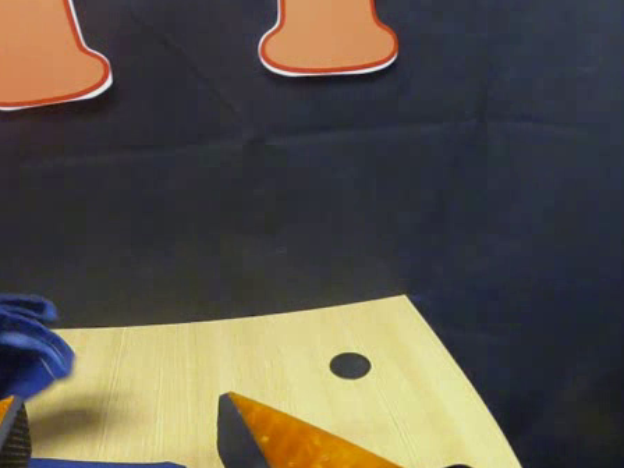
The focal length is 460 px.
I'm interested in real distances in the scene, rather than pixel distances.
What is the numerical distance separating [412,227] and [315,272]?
0.15 meters

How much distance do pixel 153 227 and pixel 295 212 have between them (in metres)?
0.18

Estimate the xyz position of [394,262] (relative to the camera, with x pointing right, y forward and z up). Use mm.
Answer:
(126, 660, -47)

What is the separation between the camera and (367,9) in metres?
0.43

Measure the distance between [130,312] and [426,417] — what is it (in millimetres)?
448

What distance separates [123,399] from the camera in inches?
19.82

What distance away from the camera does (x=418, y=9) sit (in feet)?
1.48

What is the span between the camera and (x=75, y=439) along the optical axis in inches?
16.72

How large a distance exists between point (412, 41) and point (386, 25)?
40mm

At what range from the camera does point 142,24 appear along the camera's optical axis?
1.238 feet

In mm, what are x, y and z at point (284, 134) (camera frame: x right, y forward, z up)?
(-26, 488, 123)

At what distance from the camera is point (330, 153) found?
0.52m

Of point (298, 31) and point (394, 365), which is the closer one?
point (298, 31)

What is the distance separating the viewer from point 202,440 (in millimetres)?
454

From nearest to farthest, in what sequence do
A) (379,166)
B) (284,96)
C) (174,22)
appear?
(174,22) → (284,96) → (379,166)

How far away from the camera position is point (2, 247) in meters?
0.48

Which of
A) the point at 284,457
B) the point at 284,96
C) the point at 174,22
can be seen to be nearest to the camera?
the point at 284,457

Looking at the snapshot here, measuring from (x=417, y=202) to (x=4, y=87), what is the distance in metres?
0.53

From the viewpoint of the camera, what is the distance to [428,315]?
29.15 inches

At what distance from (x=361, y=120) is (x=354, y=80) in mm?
54

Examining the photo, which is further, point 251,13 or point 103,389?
point 103,389

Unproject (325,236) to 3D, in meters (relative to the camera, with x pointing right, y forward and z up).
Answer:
(0.018, 0.591, -0.003)

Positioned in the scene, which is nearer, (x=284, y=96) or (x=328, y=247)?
(x=284, y=96)
